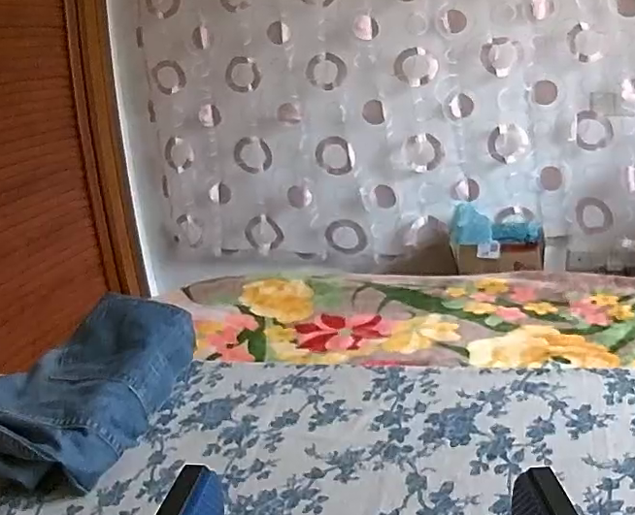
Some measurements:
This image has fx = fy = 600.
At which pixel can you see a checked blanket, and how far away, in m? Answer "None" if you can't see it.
None
